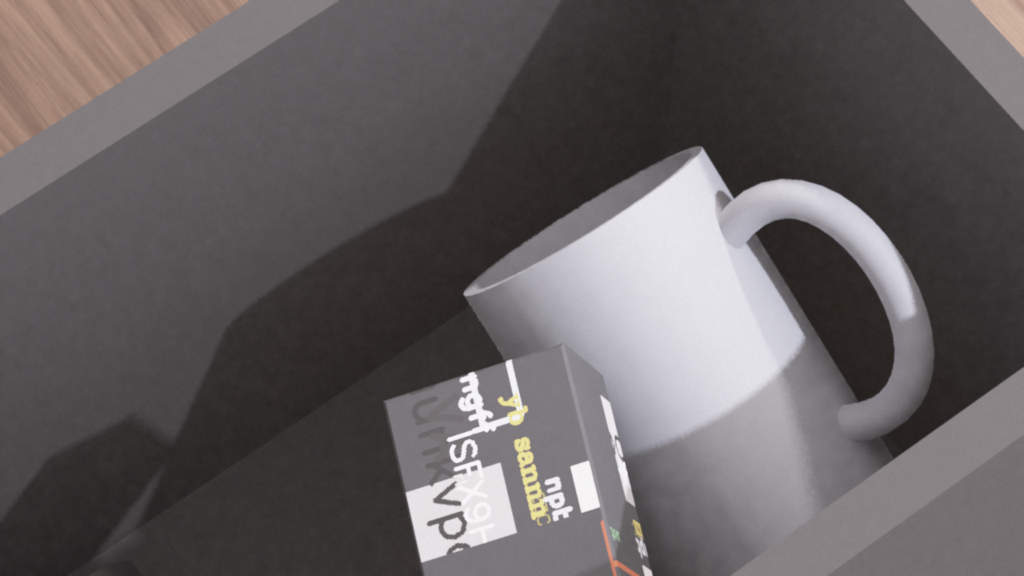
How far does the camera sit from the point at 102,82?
1.088 meters

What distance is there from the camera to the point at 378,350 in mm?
1031

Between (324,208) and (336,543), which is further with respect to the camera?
(336,543)

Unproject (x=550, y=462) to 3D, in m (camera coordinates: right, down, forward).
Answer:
(0.009, 0.042, 0.835)

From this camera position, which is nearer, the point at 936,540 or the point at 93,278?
the point at 936,540

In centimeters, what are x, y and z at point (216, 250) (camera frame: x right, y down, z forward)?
(-7.7, -1.0, 91.0)

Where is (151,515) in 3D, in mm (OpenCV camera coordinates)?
(-105, 67, 1019)

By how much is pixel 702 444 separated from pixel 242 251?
137 millimetres

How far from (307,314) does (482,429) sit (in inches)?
5.82

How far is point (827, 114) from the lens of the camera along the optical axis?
0.929 meters

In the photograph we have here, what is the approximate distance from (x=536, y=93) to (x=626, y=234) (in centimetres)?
10.6

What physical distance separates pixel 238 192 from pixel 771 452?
151mm

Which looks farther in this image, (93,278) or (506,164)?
(506,164)

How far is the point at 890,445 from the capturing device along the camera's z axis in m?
1.031

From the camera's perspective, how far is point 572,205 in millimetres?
1041

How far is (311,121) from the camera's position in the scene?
2.910ft

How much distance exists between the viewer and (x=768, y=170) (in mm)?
991

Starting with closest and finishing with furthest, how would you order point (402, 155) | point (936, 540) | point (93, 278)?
1. point (936, 540)
2. point (93, 278)
3. point (402, 155)

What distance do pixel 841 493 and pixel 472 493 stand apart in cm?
10.1

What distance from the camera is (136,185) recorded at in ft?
2.799

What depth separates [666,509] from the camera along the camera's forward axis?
0.880 metres

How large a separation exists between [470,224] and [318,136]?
0.115 metres

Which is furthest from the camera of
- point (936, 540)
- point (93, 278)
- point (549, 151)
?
point (549, 151)
